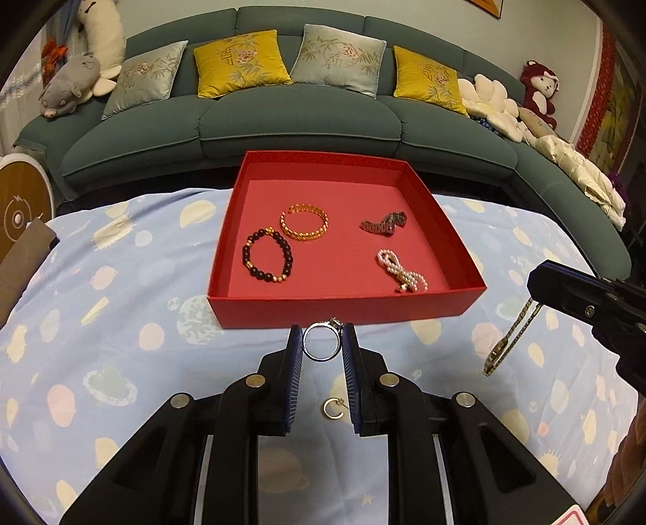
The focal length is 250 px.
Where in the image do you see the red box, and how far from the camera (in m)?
[343, 309], 0.187 m

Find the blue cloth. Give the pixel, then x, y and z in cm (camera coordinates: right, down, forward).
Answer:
(121, 323), at (-19.4, 5.0, 17.7)

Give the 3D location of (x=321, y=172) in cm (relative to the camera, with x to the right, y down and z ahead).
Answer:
(-0.5, -14.3, 34.2)

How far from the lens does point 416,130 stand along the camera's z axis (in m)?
0.76

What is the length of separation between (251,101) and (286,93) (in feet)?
0.50

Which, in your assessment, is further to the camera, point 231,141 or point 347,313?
point 231,141

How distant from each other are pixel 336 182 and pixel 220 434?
0.35m

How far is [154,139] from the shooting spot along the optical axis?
605 millimetres

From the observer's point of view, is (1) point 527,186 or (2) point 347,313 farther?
(1) point 527,186

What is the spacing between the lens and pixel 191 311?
20.3 cm

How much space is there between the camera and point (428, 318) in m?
0.22

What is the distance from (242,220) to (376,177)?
208mm

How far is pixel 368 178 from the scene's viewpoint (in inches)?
14.05

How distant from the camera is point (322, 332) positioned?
0.676 feet

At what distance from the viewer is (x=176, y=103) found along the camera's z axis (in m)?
0.69

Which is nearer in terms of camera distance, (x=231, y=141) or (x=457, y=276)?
(x=457, y=276)

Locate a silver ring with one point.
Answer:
[322,341]

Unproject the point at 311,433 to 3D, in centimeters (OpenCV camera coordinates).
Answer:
(-1.0, 11.7, 15.3)

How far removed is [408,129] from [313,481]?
3.169ft

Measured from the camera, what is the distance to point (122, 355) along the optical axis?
0.16 m

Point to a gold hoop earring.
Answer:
(333,407)
